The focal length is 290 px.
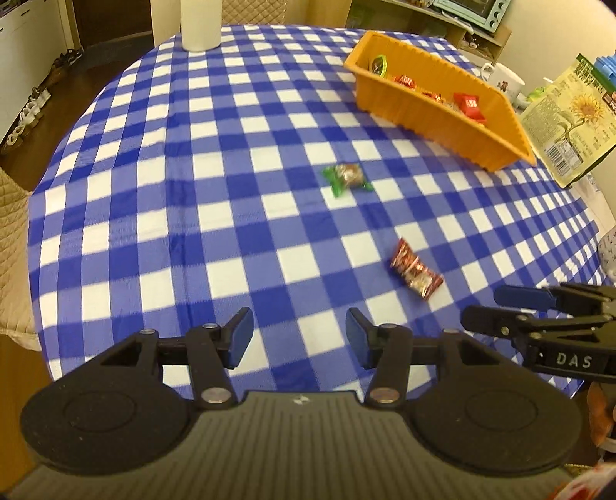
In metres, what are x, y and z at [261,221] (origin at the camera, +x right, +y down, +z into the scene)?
(-0.033, -0.018, 0.235)

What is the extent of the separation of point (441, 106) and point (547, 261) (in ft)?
0.805

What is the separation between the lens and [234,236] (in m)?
0.225

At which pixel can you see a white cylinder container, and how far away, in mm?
[200,23], 335 mm

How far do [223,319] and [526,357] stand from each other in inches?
7.76

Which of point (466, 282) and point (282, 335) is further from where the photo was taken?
point (466, 282)

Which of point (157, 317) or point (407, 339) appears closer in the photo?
point (407, 339)

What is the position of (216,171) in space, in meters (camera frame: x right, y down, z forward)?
(-0.077, -0.066, 0.251)

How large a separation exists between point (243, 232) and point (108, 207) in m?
0.126

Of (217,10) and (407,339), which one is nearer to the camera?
(407,339)

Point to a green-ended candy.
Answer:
(346, 177)

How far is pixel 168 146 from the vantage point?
0.253m

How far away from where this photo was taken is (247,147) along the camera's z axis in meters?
0.271

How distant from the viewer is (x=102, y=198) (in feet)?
0.702

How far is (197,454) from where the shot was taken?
40 mm

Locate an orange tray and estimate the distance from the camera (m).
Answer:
(431, 115), 0.297 m

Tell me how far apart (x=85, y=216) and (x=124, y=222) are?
0.047m

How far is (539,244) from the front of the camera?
287 millimetres

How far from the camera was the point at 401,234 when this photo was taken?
0.252 m

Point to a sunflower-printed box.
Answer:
[569,115]

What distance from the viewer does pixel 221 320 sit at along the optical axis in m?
0.191
